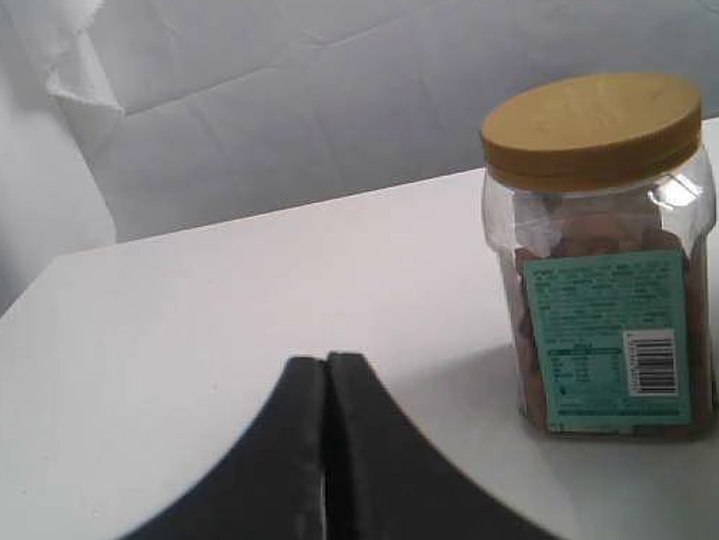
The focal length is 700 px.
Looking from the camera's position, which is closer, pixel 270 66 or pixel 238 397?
pixel 238 397

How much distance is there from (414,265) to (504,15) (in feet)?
1.161

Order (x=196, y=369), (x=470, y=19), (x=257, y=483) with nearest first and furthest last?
(x=257, y=483) → (x=196, y=369) → (x=470, y=19)

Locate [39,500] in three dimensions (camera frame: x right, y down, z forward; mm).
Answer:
(-191, 137, 417)

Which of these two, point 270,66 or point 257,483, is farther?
point 270,66

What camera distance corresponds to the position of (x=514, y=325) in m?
0.338

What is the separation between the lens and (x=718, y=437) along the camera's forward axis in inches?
13.50

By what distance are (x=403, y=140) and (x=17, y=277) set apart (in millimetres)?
470

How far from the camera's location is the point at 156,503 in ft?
1.311

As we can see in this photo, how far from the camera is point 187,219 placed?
2.872ft

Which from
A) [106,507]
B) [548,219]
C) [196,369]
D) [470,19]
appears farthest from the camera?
[470,19]

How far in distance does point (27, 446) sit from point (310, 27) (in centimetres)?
50.0

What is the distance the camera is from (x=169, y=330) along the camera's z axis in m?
0.546

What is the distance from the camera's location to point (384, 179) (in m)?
0.842

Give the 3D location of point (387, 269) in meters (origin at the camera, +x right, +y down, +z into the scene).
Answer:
(0.021, -0.001, 0.538)

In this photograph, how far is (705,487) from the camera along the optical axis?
323mm

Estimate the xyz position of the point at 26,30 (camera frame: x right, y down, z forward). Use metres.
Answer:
(-0.342, -0.245, 0.702)

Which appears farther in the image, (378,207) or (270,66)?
(270,66)

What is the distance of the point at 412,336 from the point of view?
461mm

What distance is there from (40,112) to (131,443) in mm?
478

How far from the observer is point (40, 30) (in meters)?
0.701

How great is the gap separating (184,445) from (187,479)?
25 mm

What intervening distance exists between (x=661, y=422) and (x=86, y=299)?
486mm
